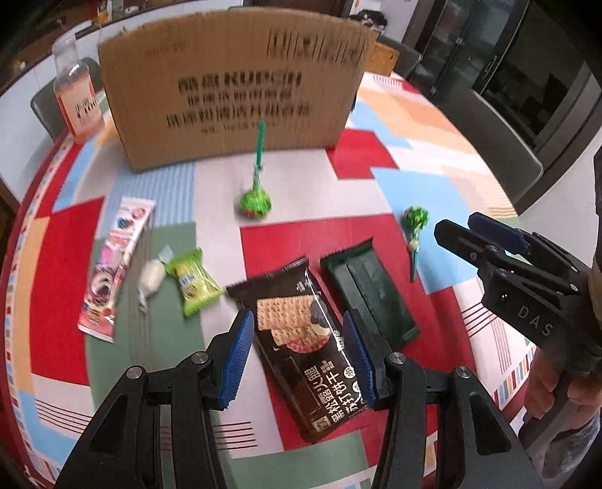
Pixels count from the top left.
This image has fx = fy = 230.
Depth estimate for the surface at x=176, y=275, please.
In camera coordinates, the surface at x=176, y=275 has a depth of 5.9in.
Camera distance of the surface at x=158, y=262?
Seen from the camera, the surface at x=158, y=262 lies at a depth of 6.0in.
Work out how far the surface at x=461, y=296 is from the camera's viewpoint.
The surface at x=461, y=296 has a depth from the camera of 7.6in.
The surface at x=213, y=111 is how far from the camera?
The distance between the camera and the surface at x=213, y=111 comes out to 6.5in.
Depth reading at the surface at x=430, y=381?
The distance from the camera to the surface at x=430, y=381 is 2.6in.
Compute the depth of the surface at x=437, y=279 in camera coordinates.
The surface at x=437, y=279 lies at roughly 7.8in from the camera.
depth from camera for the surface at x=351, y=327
In this image, the depth of the surface at x=351, y=327 is roughly 4.0in.
